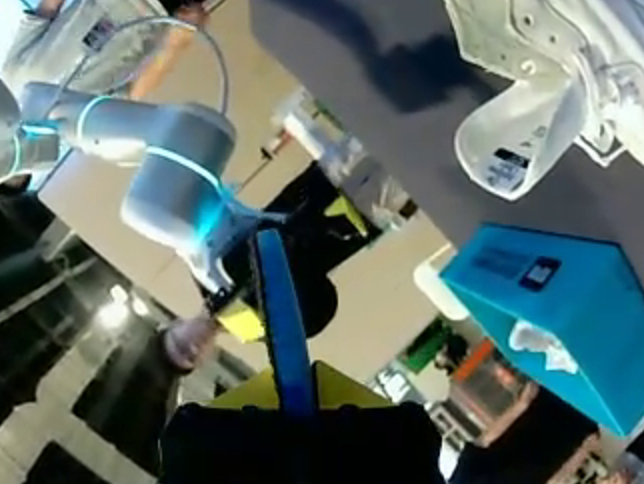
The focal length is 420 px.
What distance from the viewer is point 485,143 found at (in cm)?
22.3

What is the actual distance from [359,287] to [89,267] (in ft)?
17.115

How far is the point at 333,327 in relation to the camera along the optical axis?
262.1 cm

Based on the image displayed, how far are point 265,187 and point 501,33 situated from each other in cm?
208.6

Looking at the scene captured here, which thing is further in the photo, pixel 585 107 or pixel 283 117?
pixel 283 117

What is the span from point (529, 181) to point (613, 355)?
16.93 inches

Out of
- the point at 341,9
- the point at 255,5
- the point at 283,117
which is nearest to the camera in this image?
the point at 341,9

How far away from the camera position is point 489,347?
3625 mm

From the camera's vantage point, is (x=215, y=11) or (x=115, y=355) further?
(x=115, y=355)

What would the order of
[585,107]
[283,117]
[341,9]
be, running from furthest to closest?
[283,117] > [341,9] > [585,107]

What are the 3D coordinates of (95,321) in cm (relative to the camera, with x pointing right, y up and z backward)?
(-354.0, -131.7, -591.0)

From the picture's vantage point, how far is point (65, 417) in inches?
172.02

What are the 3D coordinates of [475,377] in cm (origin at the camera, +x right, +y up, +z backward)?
(138.3, -124.1, -353.1)

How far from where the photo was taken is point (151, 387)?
6.041 m

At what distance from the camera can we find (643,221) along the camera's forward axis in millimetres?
353

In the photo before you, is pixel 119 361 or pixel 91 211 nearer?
pixel 91 211

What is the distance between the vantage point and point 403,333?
2753mm

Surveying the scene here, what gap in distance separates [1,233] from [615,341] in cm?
706.2

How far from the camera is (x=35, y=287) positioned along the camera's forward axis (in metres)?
5.138

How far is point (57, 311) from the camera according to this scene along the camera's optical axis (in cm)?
541.9

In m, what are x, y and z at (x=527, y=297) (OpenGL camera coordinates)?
(0.275, -0.078, -0.519)

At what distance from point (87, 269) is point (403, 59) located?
6.725m

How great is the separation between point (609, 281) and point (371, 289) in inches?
86.19
